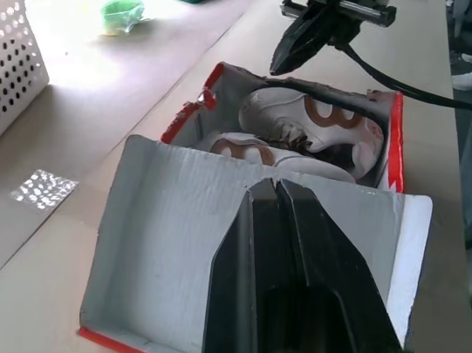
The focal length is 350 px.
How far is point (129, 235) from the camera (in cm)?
25.4
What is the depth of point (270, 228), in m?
0.070
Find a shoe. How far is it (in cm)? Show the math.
Location: (280, 114)
Edges: (246, 99), (378, 155)
Apparent size = √((378 - 246)² + (155 - 99)²) = 143 px
Physical size ≈ 14.4 cm
Distance from the camera = focal length · physical size / apparent size = 350 · 14.4 / 143 = 35.2 cm
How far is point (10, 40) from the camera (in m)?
0.389
